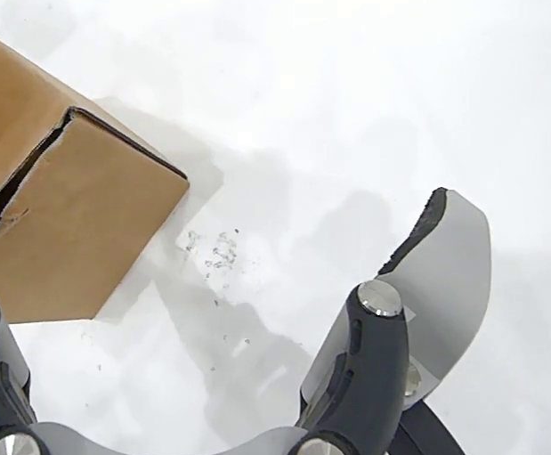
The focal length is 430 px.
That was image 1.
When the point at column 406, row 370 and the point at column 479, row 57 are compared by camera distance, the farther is the point at column 479, row 57.
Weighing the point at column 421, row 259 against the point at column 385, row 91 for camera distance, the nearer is the point at column 421, row 259.
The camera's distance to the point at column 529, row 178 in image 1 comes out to 15.5 cm.
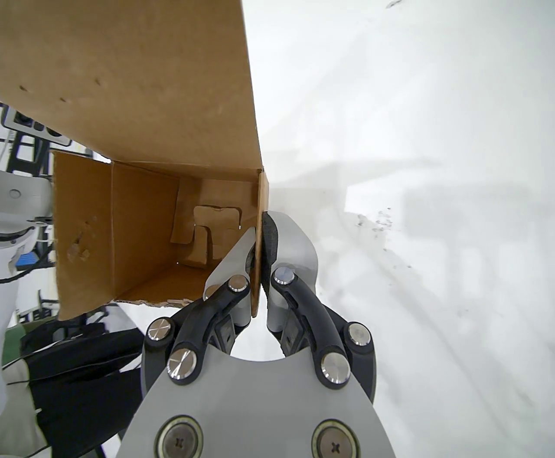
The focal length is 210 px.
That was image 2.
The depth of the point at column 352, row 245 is 16.4 cm.
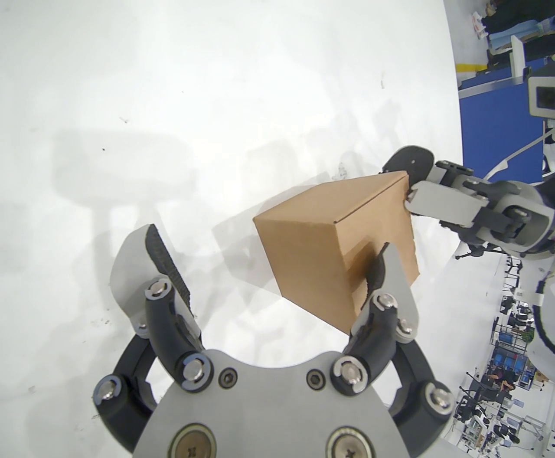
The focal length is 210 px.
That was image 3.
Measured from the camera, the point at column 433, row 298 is 233.3 cm away.
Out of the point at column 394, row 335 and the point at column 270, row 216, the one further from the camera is the point at column 270, row 216.
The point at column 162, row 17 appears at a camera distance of 11.4 cm.
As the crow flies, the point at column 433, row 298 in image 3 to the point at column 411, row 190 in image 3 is 295.4 cm.
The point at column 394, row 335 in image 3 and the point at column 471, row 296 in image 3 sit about 472.7 cm from each other.
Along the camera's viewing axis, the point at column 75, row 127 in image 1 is 12.2 cm out.
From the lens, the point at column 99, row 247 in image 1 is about 16.3 cm away.
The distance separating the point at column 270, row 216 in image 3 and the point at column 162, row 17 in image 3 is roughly 13.9 cm.
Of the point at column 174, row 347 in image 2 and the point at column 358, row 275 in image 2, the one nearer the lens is the point at column 174, row 347 in image 2.
